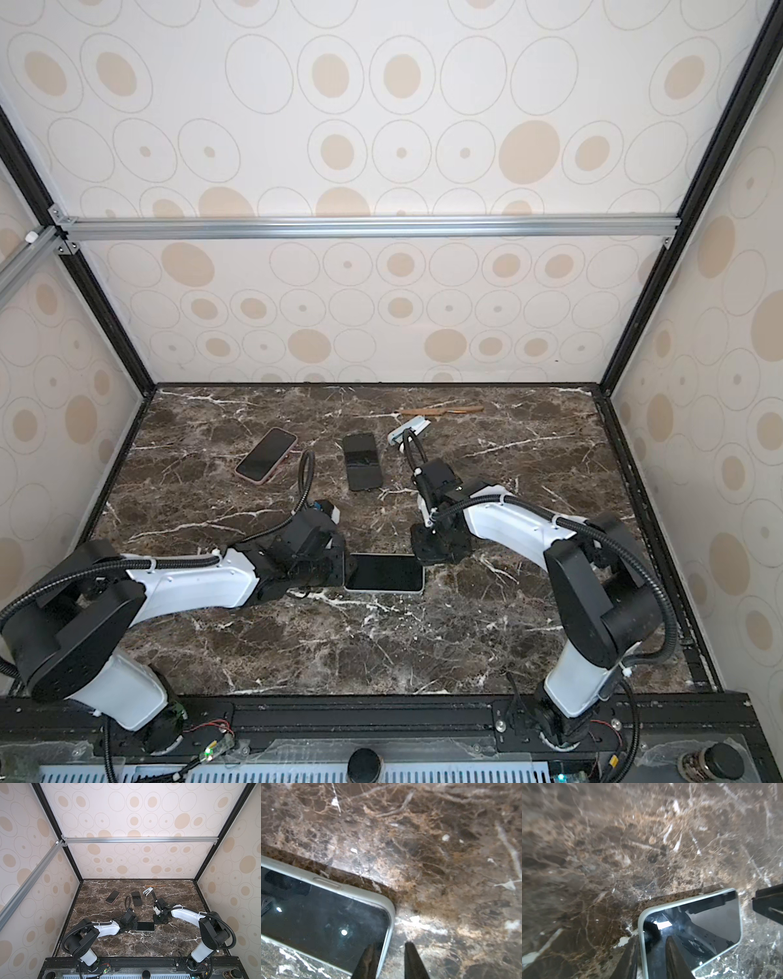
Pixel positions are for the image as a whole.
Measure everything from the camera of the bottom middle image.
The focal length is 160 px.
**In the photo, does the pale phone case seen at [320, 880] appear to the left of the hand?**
Yep

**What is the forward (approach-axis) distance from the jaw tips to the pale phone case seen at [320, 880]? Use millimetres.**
Roughly 38 mm ahead of the tips.

